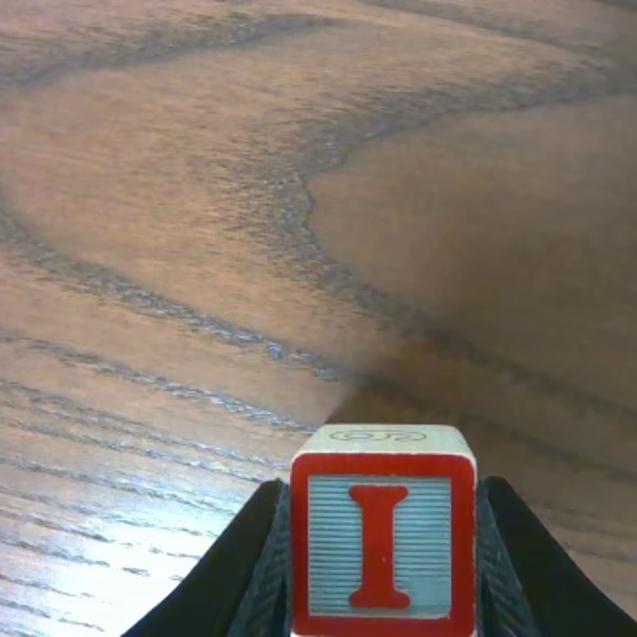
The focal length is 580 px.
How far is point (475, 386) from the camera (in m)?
0.122
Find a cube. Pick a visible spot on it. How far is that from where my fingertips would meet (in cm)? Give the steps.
Where the fingertips would meet: pixel (373, 527), depth ≈ 9.5 cm
Cube: pixel (383, 476), depth ≈ 7.9 cm
Ahead = object depth − fingertip depth = 7.9 − 9.5 = -1.6 cm
Right of the fingertips ≈ 0.1 cm
Down from the fingertips ≈ -1.3 cm
Straight-line distance = √(ahead² + right² + down²) = √((-1.6)² + 0.1² + (-1.3)²) = 2.1 cm
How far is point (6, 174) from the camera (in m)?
0.130
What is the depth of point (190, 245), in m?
0.127
